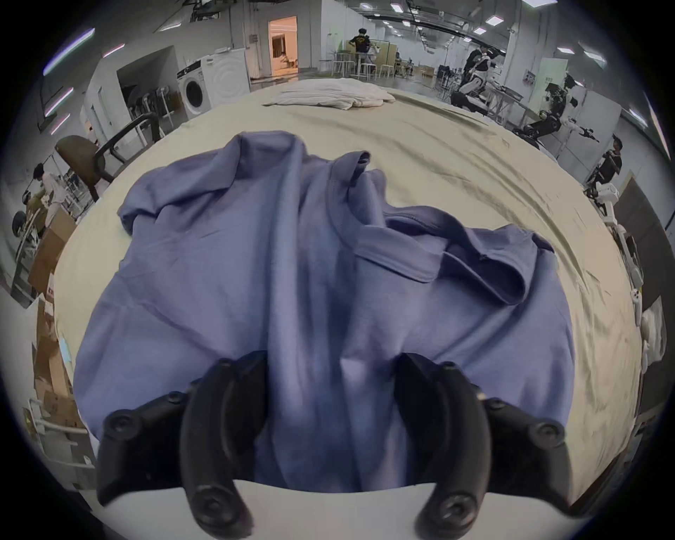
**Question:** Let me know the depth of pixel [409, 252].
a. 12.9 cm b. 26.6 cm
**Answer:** a. 12.9 cm

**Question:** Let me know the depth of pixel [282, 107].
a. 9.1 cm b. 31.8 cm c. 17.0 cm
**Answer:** b. 31.8 cm

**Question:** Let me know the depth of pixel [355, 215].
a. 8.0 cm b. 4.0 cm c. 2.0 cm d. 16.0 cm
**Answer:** d. 16.0 cm

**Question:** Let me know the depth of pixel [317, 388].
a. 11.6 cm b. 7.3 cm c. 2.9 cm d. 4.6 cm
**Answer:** a. 11.6 cm

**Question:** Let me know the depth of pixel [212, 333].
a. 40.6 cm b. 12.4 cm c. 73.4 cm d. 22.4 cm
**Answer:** b. 12.4 cm

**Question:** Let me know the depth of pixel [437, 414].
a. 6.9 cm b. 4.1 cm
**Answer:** a. 6.9 cm

